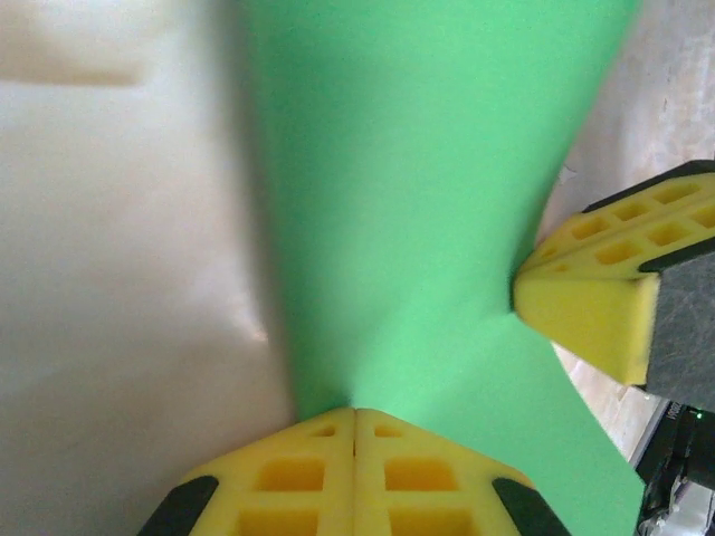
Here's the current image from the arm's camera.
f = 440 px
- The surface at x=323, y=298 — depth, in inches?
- 3.3 inches
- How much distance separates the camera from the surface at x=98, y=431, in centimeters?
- 6.2 centimeters
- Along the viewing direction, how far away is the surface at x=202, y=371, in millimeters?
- 71 millimeters
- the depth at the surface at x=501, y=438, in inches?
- 5.4 inches
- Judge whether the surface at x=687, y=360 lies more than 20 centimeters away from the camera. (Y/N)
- N
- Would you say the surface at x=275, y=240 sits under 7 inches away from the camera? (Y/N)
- Y
